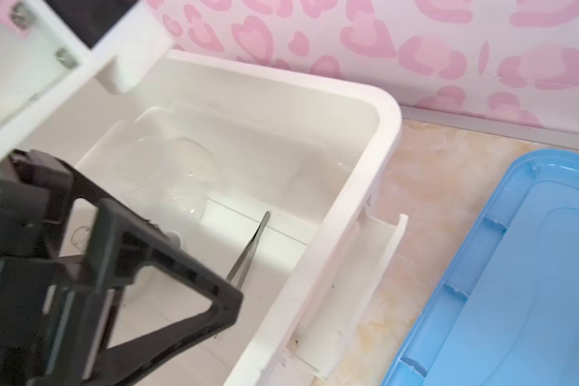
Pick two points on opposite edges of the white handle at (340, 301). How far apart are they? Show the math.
Real size: about 8.5 cm
Opposite edges: (307, 365), (383, 221)
Size in pixels = sqrt((383 - 307)^2 + (365 - 221)^2) = 163 px
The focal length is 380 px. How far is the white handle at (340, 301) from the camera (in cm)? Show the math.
Distance = focal length * real size / size in pixels = 380 * 8.5 / 163 = 19.8 cm
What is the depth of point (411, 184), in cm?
40.5
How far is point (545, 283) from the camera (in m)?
0.31
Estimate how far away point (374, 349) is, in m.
0.33
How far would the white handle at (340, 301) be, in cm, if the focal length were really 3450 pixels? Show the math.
Distance = focal length * real size / size in pixels = 3450 * 8.5 / 163 = 179.9 cm
